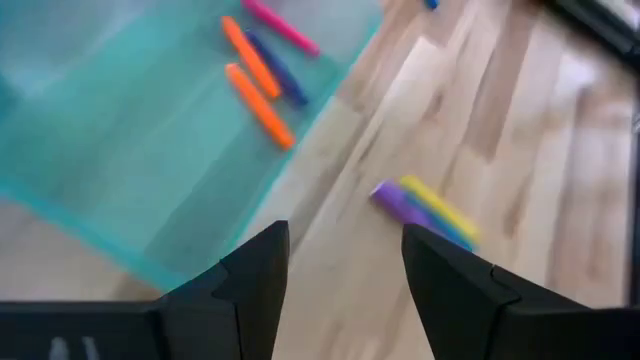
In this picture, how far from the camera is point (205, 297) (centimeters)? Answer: Around 5.8cm.
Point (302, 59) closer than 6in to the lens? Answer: No
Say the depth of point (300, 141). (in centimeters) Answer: It's roughly 27.4cm from the lens.
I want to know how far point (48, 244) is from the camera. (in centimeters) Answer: Somewhere near 19.8cm.
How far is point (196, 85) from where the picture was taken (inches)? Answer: 10.3in from the camera.
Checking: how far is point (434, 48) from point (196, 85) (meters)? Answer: 0.262m or so.
